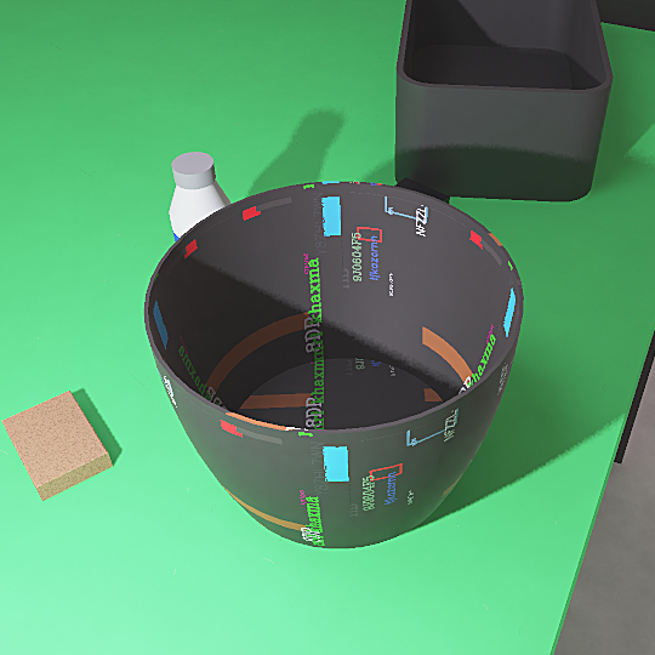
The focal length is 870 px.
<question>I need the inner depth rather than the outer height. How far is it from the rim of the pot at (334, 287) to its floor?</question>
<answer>0.142 m.</answer>
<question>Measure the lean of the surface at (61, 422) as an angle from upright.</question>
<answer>90°.</answer>
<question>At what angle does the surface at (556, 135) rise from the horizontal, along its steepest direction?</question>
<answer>90°.</answer>
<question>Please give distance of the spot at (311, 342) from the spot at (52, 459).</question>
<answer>0.198 m.</answer>
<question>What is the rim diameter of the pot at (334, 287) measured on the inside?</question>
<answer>0.215 m.</answer>
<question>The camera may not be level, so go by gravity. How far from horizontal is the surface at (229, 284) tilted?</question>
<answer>82°.</answer>
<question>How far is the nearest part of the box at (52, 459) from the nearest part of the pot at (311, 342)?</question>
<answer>0.068 m.</answer>
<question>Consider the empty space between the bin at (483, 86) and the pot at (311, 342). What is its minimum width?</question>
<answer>0.204 m.</answer>
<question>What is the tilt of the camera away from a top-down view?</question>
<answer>46°.</answer>
